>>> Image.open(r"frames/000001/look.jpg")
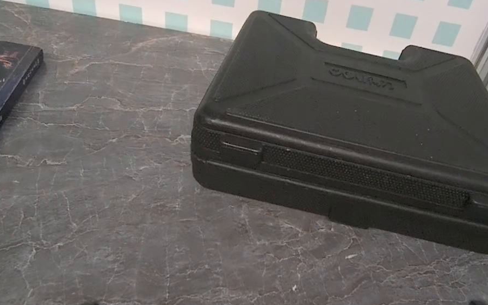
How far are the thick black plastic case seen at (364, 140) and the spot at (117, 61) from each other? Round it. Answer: 27 centimetres
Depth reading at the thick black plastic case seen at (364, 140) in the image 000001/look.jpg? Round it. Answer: 23 centimetres
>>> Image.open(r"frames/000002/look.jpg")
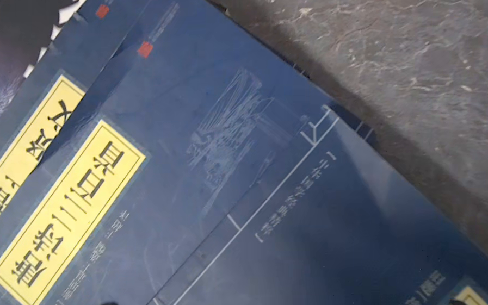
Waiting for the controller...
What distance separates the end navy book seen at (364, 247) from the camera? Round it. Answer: 15 centimetres
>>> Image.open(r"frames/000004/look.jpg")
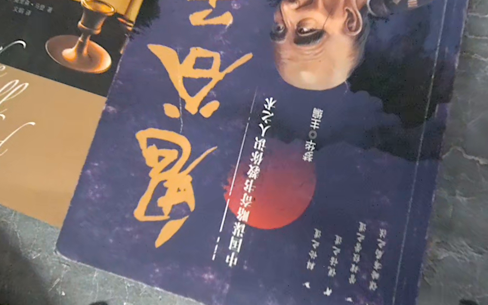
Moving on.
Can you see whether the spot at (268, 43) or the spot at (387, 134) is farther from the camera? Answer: the spot at (268, 43)
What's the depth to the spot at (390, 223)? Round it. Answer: 14 centimetres
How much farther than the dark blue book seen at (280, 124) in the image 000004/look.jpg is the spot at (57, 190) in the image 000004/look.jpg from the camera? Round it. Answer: 4 centimetres
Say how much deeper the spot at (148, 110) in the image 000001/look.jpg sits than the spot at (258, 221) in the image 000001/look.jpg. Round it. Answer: 8 centimetres
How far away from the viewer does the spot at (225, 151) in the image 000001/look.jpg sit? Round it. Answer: 24 centimetres
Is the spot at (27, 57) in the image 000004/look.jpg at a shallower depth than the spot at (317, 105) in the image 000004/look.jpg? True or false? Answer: false
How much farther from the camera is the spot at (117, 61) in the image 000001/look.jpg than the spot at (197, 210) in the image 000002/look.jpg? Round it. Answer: 21 centimetres
